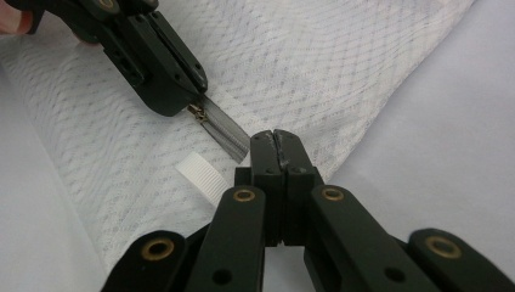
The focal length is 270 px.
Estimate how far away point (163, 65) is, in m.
0.113
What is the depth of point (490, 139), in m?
0.107
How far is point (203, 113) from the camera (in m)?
0.137
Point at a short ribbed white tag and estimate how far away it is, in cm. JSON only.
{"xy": [202, 177], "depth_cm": 10.2}
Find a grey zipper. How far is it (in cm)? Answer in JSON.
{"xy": [227, 133], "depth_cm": 11.9}
